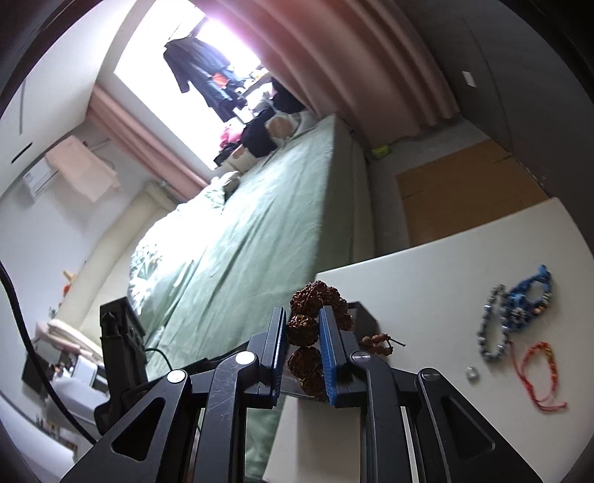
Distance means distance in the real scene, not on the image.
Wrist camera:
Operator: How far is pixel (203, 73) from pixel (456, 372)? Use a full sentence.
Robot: The vector from pixel (203, 73) to pixel (456, 372) has a length of 226 centimeters.
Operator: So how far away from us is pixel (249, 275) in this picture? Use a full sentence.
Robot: From the viewpoint of this photo, pixel (249, 275) is 57 centimeters away.
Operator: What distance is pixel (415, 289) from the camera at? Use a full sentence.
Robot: From where the picture was taken, pixel (415, 289) is about 26 centimeters away.
